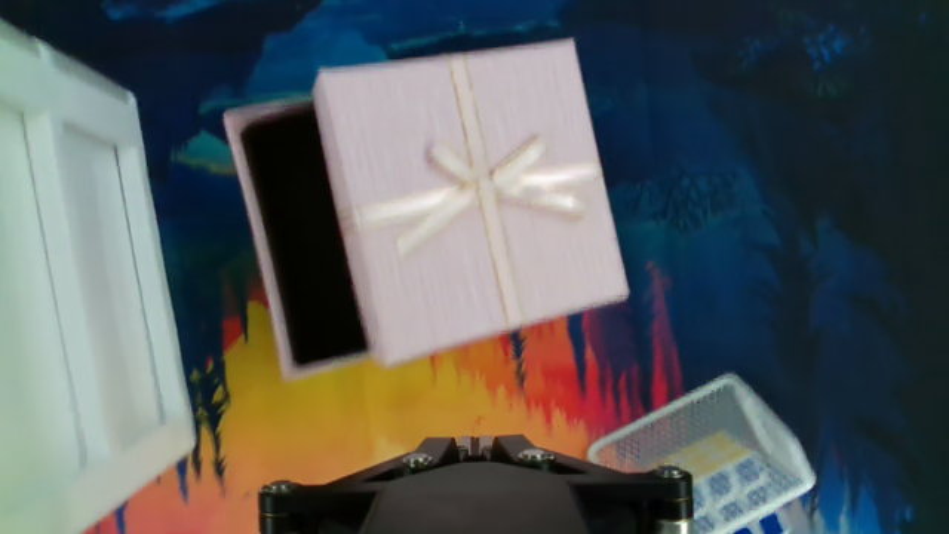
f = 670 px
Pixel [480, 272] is 0.082 meters above the table.
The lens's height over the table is 0.445 meters.
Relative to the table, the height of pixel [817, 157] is 0.000 meters.
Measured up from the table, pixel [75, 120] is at 0.077 meters.
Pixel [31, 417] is 0.149 meters above the table.
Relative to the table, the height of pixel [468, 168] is 0.080 meters.
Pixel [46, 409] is 0.138 meters above the table.
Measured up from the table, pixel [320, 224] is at 0.056 meters.
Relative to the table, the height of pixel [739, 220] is 0.000 meters.
